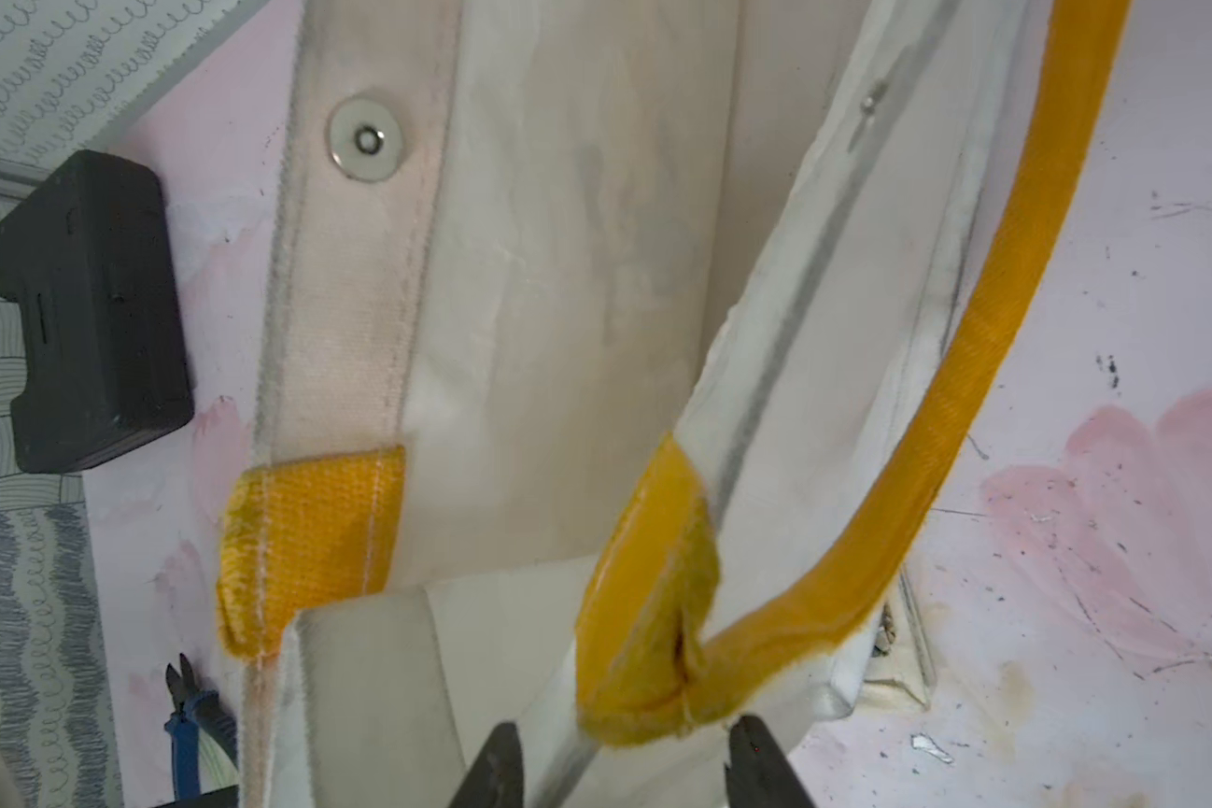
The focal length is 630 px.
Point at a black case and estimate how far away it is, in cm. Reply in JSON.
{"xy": [83, 263], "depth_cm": 52.1}
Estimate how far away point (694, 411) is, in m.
0.099
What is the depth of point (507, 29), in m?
0.170
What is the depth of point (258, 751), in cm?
13.8
